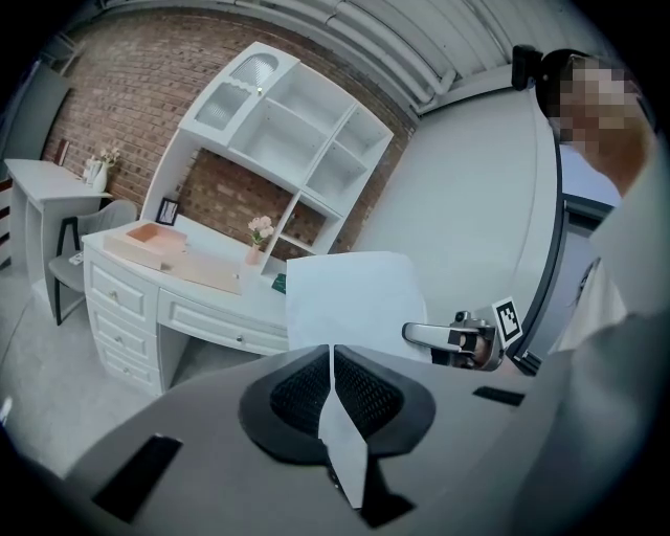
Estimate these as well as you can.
**Question:** Which has the larger depth value, the spot at pixel (274, 229) or the spot at pixel (327, 315)?
**Answer:** the spot at pixel (274, 229)

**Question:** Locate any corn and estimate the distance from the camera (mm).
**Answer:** corn not found

**Question:** distance from camera to the spot at pixel (414, 155)?
**Answer:** 1083 millimeters

**Question:** farther from camera: the sheet near (356, 305) or the spot at pixel (278, 303)?
**Answer:** the spot at pixel (278, 303)

